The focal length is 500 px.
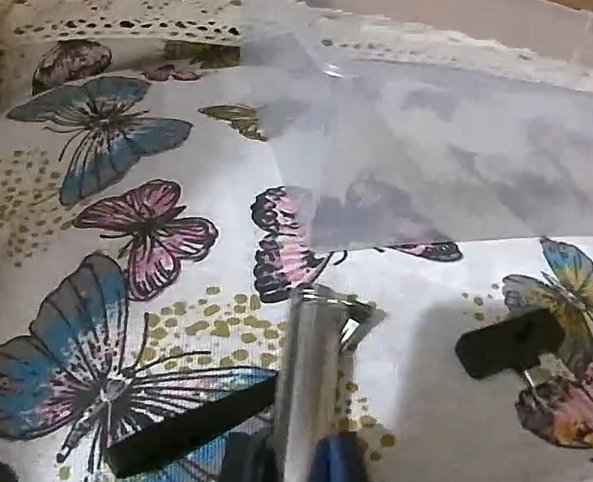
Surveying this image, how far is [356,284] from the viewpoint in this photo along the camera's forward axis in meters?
0.17

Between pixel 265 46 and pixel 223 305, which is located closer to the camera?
pixel 223 305

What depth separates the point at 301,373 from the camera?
127 millimetres

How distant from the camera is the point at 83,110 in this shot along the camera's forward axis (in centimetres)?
22.1

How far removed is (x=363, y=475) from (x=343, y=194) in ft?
0.29

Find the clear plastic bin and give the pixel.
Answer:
[497, 157]

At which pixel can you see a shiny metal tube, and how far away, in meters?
[306, 424], 0.117 meters

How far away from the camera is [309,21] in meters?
0.30

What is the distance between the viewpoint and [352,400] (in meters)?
0.14

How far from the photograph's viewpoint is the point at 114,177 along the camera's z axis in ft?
0.63

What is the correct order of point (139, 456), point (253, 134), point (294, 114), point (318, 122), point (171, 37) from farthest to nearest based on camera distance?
point (171, 37), point (253, 134), point (294, 114), point (318, 122), point (139, 456)

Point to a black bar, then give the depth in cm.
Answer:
(189, 432), 11.7 cm

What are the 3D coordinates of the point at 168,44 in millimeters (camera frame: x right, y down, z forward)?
(-72, -115, 264)

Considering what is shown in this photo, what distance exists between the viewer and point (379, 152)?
14.8 cm

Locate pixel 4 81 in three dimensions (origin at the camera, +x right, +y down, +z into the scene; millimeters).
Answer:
(-168, -100, 246)

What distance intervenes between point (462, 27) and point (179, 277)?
27.7 centimetres

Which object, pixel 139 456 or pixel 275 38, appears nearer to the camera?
pixel 139 456

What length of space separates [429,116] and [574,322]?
9.9cm

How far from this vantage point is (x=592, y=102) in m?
0.14

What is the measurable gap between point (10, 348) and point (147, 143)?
11.0cm
